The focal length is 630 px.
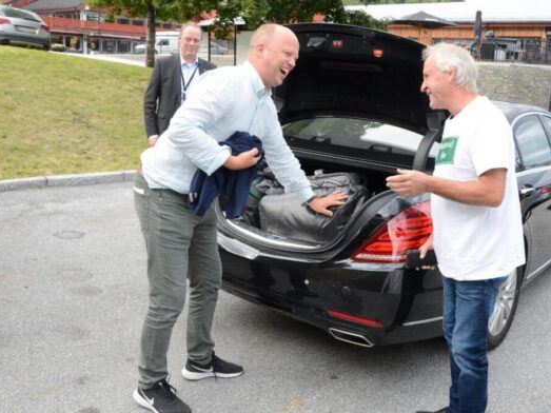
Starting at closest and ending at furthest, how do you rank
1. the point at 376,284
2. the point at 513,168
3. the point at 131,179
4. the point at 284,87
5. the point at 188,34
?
the point at 513,168 < the point at 376,284 < the point at 284,87 < the point at 188,34 < the point at 131,179

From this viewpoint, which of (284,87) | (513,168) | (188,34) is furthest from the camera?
(188,34)

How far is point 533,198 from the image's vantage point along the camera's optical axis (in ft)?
13.9

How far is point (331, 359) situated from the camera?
12.6 feet

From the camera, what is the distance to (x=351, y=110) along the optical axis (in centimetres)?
450

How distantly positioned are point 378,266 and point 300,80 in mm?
1766

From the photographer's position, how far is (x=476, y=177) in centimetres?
256

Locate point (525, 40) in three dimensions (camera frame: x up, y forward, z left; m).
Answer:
(8.23, 30.74, -12.38)

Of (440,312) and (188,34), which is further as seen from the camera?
(188,34)

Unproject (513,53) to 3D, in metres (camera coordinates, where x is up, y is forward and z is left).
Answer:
(7.16, 28.96, -11.10)

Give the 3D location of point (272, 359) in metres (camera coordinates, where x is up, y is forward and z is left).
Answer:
(-0.92, 3.80, 0.02)

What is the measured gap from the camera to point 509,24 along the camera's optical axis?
3526cm

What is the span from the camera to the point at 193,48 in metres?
6.18

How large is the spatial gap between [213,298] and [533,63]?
94.5ft

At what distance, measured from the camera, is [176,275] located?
304 cm

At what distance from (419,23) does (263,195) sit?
86.5 feet

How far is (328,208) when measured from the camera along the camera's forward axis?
373cm

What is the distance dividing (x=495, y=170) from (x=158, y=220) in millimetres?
1516

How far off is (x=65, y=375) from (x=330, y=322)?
1.47 metres

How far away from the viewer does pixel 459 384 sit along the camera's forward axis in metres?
2.78

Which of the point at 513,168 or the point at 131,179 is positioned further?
the point at 131,179

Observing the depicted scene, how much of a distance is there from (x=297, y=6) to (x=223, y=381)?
43.4 feet
